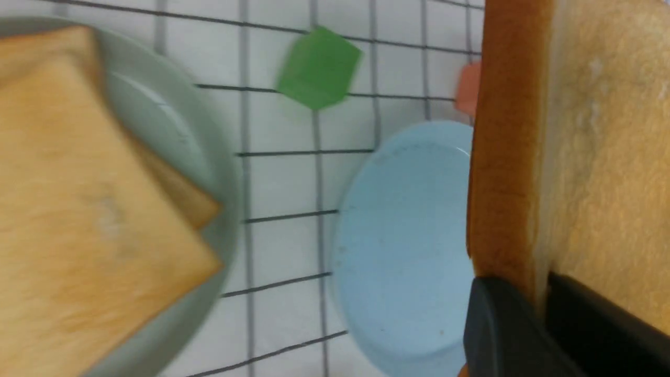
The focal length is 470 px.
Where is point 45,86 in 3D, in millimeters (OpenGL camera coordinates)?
(-122, 45, -198)

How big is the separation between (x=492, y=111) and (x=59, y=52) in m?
0.190

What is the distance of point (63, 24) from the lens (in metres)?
0.214

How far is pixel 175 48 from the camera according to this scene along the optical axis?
26.5 cm

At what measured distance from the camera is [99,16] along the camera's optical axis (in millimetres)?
246

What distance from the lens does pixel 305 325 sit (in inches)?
11.54

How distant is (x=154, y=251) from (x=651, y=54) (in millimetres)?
194

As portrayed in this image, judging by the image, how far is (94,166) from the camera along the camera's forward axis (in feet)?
0.672

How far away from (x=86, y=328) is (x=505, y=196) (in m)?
0.168

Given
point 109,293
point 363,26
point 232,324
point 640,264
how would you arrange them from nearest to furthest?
point 640,264 < point 109,293 < point 232,324 < point 363,26

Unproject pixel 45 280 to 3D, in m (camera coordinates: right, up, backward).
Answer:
(-0.115, -0.034, -0.186)

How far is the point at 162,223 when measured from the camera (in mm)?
208

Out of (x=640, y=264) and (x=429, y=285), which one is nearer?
(x=640, y=264)

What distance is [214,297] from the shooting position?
0.248 meters

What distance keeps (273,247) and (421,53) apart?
0.190 m

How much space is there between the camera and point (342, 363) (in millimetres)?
305

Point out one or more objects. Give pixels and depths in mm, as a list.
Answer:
- slice (581, 130): 129 mm
- light-blue plate (408, 235): 341 mm
